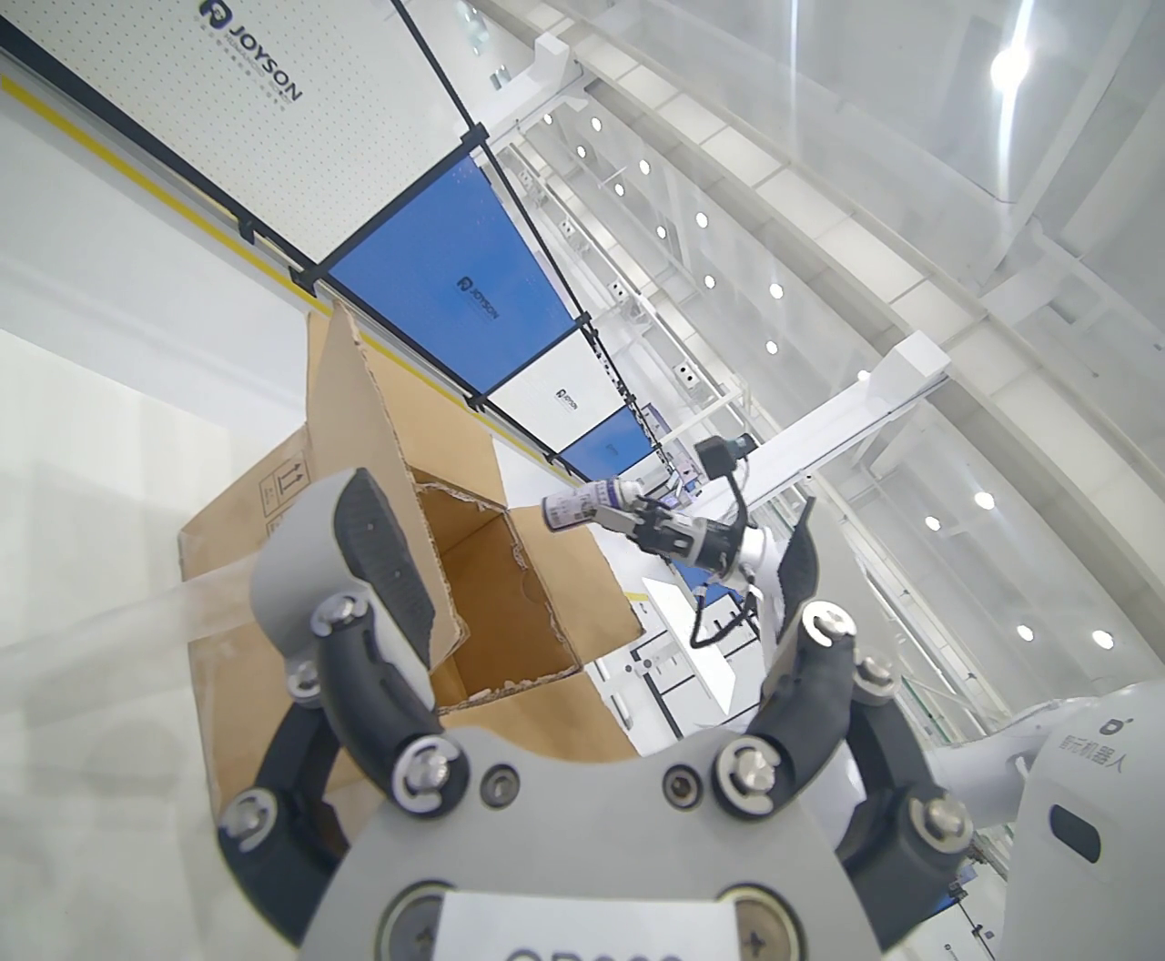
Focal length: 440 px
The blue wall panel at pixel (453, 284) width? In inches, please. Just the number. 36.4
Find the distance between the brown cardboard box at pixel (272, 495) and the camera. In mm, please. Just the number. 305
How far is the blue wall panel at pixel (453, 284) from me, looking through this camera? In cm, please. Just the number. 243.9
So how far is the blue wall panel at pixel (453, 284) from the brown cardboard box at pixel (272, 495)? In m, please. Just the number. 2.476
